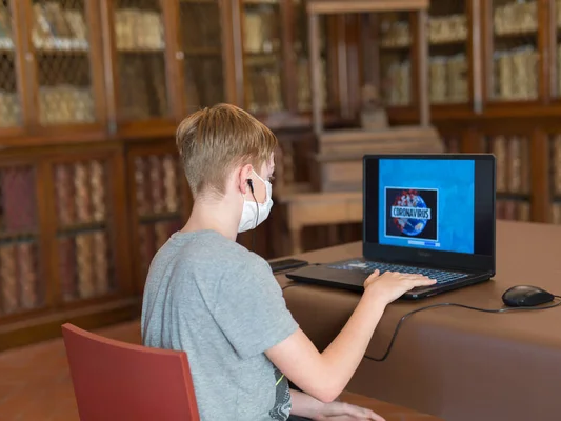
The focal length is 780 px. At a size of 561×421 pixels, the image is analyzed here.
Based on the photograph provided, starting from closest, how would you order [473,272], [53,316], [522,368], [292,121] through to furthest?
[522,368], [473,272], [53,316], [292,121]

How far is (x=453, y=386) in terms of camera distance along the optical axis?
142 cm

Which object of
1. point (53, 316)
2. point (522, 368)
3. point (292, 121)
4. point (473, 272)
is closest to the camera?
point (522, 368)

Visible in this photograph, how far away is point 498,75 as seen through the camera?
473 centimetres

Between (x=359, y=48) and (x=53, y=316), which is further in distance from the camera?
(x=359, y=48)

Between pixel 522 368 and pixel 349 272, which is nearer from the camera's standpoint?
pixel 522 368

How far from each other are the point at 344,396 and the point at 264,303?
6.42 ft

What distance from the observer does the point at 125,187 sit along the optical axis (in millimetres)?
4443

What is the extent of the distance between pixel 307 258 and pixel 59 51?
2581 millimetres

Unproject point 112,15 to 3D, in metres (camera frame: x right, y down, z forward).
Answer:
(-0.92, -1.07, 4.27)

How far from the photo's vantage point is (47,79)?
13.5 feet

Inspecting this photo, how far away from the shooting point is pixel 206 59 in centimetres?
469

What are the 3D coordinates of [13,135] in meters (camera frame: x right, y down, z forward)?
(-1.34, -0.38, 3.92)

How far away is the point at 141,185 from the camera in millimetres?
4552

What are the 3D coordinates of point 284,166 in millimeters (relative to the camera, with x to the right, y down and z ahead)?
(28, -291, 5172)

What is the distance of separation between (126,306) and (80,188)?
725 mm

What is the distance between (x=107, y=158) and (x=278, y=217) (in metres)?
1.27

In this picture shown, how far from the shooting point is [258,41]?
495 centimetres

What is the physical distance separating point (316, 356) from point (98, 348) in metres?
0.37

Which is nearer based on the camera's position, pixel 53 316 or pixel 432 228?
pixel 432 228

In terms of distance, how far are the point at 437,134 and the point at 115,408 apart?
3.59 m

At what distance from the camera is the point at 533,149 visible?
180 inches

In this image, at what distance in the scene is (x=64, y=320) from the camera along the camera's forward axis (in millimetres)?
4175
